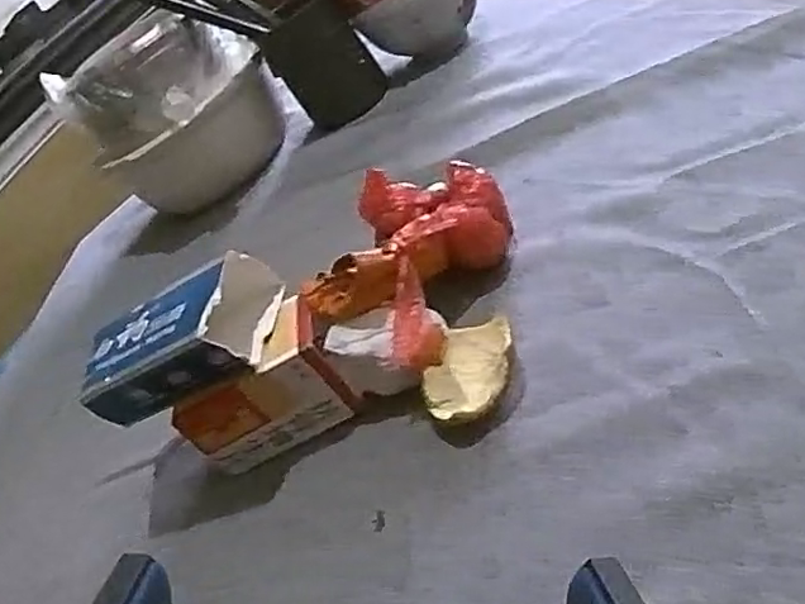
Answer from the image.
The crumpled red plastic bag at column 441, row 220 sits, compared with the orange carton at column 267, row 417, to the right in the photo.
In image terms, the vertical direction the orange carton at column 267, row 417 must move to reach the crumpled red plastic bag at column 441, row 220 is up.
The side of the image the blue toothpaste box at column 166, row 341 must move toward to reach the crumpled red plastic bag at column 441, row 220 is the right.
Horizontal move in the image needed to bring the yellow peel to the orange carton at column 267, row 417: left.
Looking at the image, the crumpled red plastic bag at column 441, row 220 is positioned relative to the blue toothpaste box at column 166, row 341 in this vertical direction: up.
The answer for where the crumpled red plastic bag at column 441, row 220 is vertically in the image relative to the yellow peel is up.
